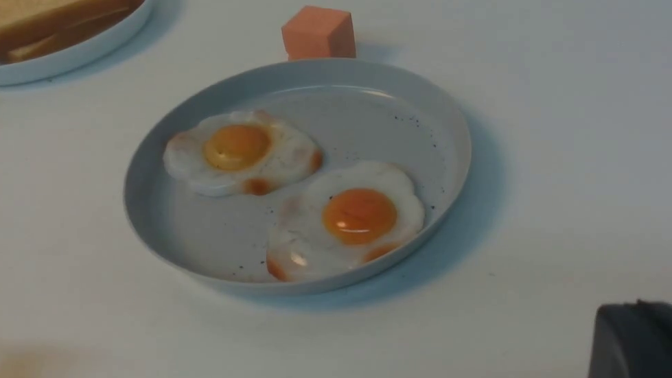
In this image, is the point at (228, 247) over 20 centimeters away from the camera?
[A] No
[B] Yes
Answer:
[B]
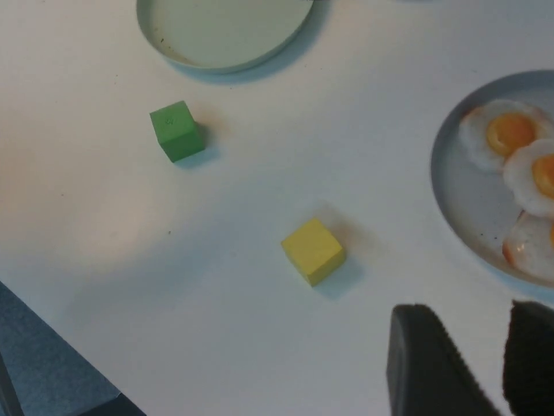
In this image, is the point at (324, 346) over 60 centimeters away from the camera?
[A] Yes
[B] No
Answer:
[B]
